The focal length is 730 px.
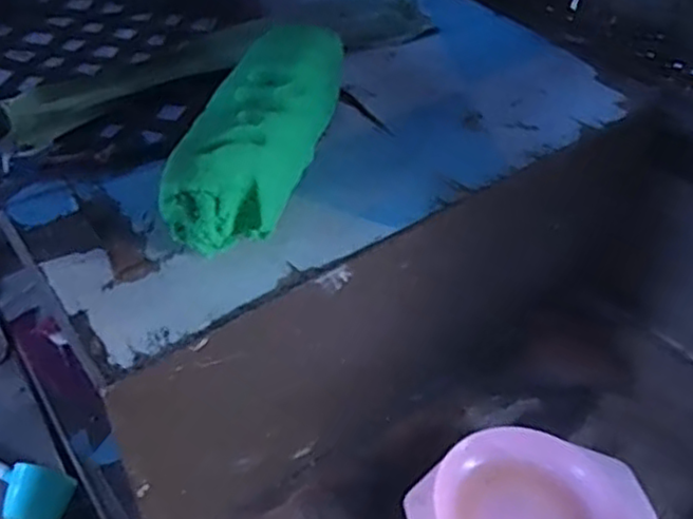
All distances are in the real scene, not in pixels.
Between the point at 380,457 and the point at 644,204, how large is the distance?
345 mm

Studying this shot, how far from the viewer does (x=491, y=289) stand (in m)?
0.676

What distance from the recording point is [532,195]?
60.0cm

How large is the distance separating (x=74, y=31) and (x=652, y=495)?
2.221 feet

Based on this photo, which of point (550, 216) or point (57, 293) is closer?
point (57, 293)

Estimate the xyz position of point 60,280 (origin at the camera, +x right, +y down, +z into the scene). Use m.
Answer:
(-0.187, 0.013, 0.465)

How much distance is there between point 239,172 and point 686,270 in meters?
0.485

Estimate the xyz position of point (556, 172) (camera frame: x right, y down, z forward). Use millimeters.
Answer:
(168, -71, 600)

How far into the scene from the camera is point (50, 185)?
0.531m

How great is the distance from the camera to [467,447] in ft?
2.082

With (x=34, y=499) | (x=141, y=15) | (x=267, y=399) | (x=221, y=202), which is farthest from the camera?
(x=34, y=499)

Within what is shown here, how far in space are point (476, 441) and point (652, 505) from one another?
5.57 inches

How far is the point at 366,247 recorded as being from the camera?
1.651 ft

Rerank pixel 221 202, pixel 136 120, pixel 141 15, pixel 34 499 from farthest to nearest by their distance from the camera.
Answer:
pixel 34 499
pixel 141 15
pixel 136 120
pixel 221 202

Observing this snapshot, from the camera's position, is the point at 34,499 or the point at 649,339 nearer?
the point at 649,339

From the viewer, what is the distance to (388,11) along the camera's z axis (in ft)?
2.405

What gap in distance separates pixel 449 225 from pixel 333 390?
16.3 centimetres

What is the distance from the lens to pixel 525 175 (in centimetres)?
57.4

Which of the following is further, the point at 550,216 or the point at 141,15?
the point at 141,15

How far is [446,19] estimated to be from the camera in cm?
73.1

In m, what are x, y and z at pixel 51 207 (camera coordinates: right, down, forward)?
(-0.219, -0.039, 0.524)

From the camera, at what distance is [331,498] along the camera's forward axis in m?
0.628

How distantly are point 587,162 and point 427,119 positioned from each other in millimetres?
139
